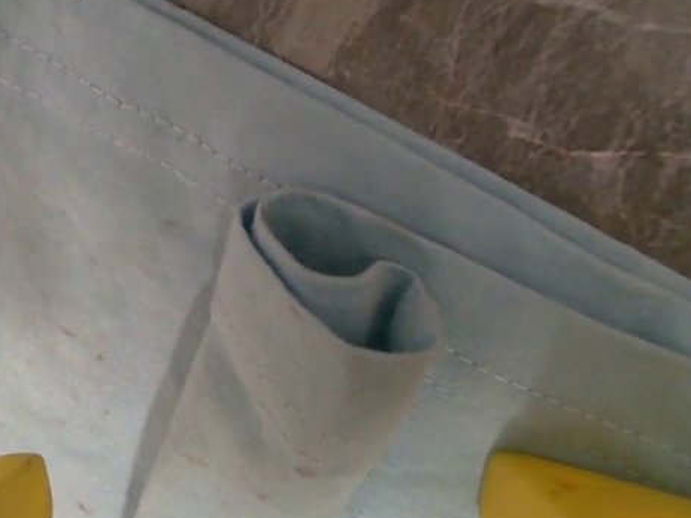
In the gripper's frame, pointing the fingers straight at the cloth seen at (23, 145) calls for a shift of 0.04 meters left and 0.05 meters up.
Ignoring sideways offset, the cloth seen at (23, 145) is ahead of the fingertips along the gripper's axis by 0.03 meters.
